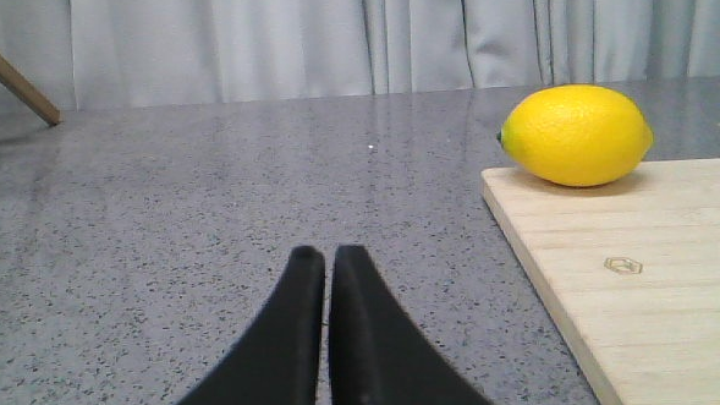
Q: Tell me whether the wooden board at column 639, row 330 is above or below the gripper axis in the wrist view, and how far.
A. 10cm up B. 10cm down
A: B.
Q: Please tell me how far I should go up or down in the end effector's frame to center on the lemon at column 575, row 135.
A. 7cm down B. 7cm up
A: A.
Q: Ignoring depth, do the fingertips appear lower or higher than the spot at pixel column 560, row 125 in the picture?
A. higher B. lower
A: B.
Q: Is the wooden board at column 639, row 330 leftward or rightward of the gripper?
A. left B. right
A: B.
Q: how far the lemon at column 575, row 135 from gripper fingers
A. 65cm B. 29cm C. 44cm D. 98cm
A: B.
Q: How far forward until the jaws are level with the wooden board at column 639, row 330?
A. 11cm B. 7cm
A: A.
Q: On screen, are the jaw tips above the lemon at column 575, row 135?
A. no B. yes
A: A.
